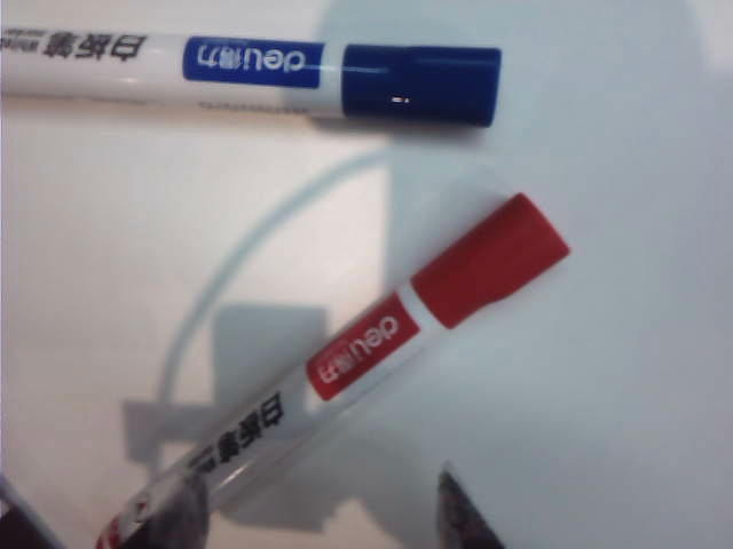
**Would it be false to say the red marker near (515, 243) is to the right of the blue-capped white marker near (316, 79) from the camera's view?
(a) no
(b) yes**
(a) no

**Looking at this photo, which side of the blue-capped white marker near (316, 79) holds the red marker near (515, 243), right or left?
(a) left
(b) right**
(b) right

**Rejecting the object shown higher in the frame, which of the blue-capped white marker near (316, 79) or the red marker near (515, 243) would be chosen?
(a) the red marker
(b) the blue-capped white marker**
(a) the red marker

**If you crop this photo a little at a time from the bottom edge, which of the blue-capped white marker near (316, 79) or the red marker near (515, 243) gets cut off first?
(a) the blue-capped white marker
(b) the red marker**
(b) the red marker

